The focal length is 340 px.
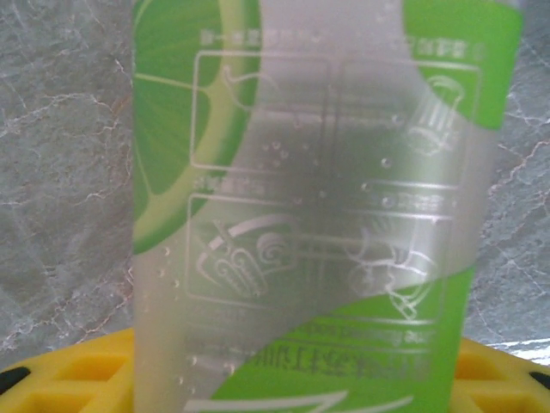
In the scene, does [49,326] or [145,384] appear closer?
[145,384]

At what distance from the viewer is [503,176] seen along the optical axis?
93 mm

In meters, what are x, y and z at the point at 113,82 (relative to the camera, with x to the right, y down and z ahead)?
(-0.048, -0.038, 0.102)

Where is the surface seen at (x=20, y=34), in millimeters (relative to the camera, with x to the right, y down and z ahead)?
(-77, -53, 103)

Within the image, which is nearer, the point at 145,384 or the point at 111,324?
the point at 145,384

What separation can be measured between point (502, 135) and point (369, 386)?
7.8 cm

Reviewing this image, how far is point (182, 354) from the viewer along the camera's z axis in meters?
0.054

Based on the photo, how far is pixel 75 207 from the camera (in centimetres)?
11.0

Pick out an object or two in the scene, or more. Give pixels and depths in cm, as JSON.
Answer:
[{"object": "green bottle", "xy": [310, 215], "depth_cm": 5.1}]

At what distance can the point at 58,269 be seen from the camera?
11.4 centimetres

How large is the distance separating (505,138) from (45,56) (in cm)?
13.7

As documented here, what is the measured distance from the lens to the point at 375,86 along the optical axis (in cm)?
4.9

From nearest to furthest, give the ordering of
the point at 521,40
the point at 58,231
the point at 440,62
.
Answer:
the point at 440,62
the point at 521,40
the point at 58,231

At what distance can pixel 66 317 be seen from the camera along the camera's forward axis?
0.117 meters

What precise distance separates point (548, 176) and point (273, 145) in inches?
3.38

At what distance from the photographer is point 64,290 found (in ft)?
0.379

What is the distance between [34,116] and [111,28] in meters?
0.038

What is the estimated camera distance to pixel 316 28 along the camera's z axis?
0.163 ft
